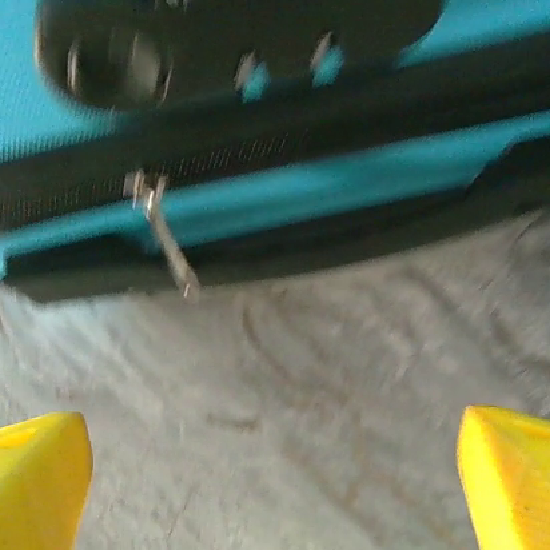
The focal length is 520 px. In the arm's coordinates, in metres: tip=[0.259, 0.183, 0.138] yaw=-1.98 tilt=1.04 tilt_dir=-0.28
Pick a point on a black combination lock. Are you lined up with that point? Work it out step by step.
Black combination lock: at (240, 4)
Spot straight below the gripper: (346, 508)
Error right in the picture ≈ 0.005 m (as if seen from straight overhead; perspective puts the point's pixel left of the landing spot)
Error up in the picture ≈ 0.070 m
Picture right, in the arm's axes = (cos(yaw), sin(yaw)) = (cos(-1.98), sin(-1.98)) = (-0.398, -0.917)
Picture up, in the arm's axes = (-sin(yaw), cos(yaw)) = (0.917, -0.398)
Move = error right × picture right + error up × picture up = 0.005 × (-0.398, -0.917) + 0.070 × (0.917, -0.398) = (0.062, -0.032) m
Target = tip + move = (0.259, 0.183) + (0.062, -0.032) = (0.321, 0.151) m
Length of the move = √(0.062² + (-0.032)²) = 0.070 m
Lined up (within 0.02 m)? 0.070 ≥ 0.02, so no
